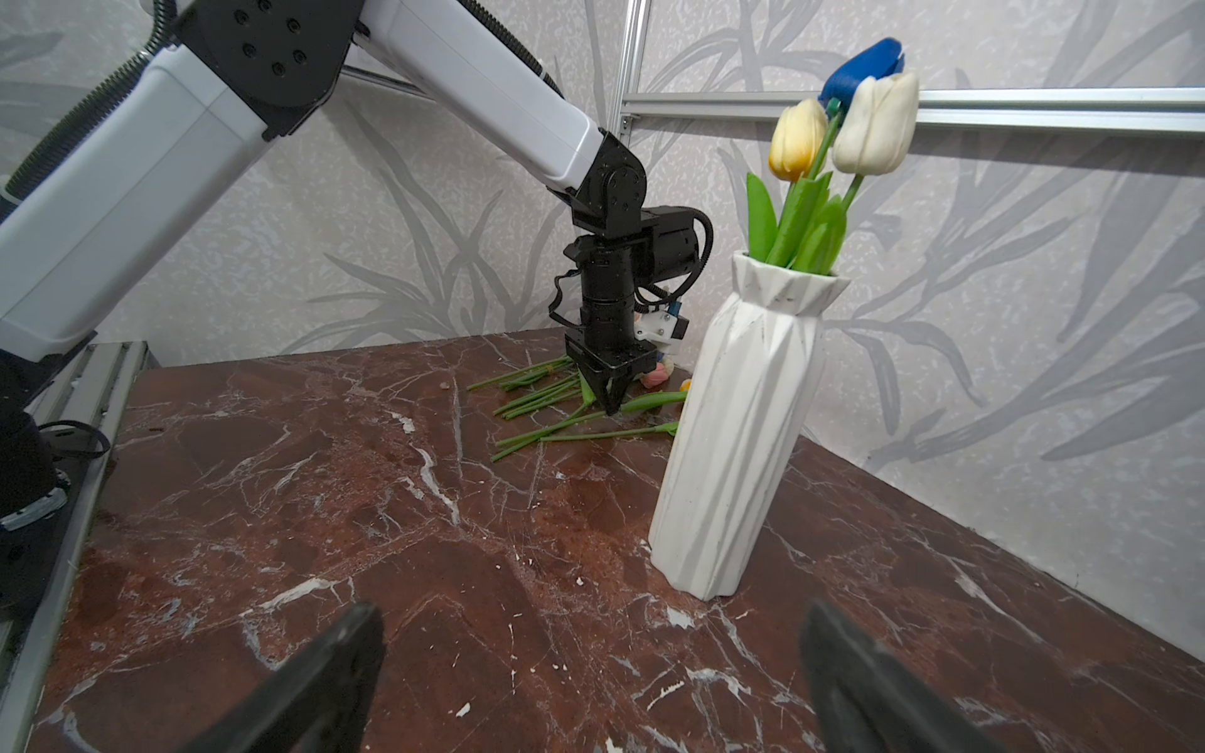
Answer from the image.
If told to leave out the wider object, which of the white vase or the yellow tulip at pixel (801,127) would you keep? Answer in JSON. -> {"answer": "the yellow tulip"}
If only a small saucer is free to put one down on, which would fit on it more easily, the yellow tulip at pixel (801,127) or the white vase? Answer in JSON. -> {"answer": "the yellow tulip"}
